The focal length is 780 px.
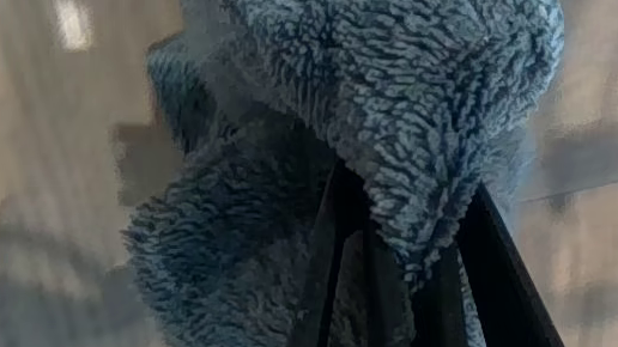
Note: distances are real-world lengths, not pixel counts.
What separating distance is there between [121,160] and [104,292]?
4.8 centimetres

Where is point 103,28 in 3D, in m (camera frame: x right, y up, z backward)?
(-0.060, 0.043, -0.235)

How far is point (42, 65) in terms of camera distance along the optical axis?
0.767 feet

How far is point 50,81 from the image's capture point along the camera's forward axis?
23.6cm

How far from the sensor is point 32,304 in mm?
257

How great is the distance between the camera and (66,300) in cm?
26.0

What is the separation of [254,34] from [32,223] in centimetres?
15.5

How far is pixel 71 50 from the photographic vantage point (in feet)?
0.771

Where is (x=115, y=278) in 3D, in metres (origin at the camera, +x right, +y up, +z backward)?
(-0.065, -0.035, -0.266)

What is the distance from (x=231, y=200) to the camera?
0.144m

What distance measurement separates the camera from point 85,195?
250 millimetres

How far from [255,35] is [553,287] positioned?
0.201 meters

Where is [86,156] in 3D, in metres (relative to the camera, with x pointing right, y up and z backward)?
(-0.068, 0.005, -0.246)

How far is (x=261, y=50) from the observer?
0.120 m

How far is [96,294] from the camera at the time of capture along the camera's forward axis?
0.264 metres
